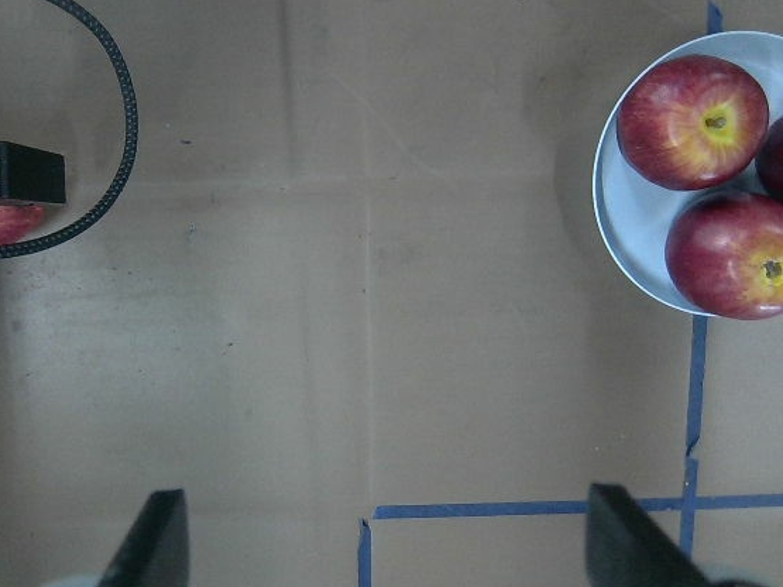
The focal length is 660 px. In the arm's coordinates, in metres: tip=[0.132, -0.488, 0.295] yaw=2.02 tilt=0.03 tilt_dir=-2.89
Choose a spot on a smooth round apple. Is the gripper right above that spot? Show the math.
Smooth round apple: pixel (693, 117)
Where the gripper would land: (353, 318)
Gap right in the image ≈ 0.190 m
Gap up in the image ≈ 0.123 m
Image right, in the arm's axes = (cos(yaw), sin(yaw)) = (cos(2.02), sin(2.02)) = (-0.434, 0.901)
Image up, in the arm's axes = (-sin(yaw), cos(yaw)) = (-0.901, -0.434)
Move = gap right × image right + gap up × image up = 0.190 × (-0.434, 0.901) + 0.123 × (-0.901, -0.434) = (-0.193, 0.118) m
New position = tip + move = (0.132, -0.488) + (-0.193, 0.118) = (-0.061, -0.370) m
Length of the move = √((-0.193)² + 0.118²) = 0.226 m
Lined up (within 0.02 m)? 0.226 ≥ 0.02, so no
